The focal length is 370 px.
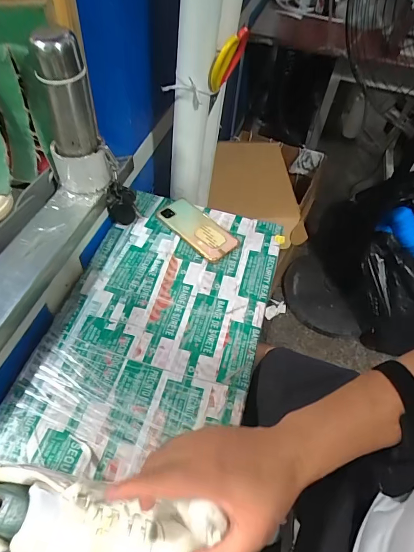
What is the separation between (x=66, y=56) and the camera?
0.507 meters

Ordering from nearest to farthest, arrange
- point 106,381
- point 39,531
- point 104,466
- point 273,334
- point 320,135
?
point 39,531 → point 104,466 → point 106,381 → point 273,334 → point 320,135

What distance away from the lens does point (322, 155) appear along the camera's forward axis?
1333 mm

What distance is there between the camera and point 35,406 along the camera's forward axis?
501mm

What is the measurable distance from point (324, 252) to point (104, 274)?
3.560 ft

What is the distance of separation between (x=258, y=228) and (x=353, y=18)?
790 millimetres

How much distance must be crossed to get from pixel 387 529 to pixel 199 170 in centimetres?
72.9

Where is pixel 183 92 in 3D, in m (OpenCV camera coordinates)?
(-0.040, -0.312, 0.632)

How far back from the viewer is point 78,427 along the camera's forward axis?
48.9 centimetres

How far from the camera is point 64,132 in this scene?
0.584 meters

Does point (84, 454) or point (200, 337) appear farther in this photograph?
point (200, 337)

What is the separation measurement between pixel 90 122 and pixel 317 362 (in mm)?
525

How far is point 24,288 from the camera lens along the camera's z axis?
52.4cm

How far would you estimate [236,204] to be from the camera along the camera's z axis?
1426 mm

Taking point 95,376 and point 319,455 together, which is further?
point 95,376

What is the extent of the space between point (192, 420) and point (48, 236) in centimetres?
34.7

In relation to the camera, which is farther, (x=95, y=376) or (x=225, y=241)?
(x=225, y=241)

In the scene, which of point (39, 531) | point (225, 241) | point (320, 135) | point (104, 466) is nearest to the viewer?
point (39, 531)

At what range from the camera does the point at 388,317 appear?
125.4cm

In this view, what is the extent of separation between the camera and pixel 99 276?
25.15 inches

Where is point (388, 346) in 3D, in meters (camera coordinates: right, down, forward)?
(0.632, 0.245, 1.292)

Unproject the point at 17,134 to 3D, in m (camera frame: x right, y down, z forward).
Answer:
(-0.319, -0.237, 0.624)

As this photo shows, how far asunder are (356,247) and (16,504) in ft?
4.465
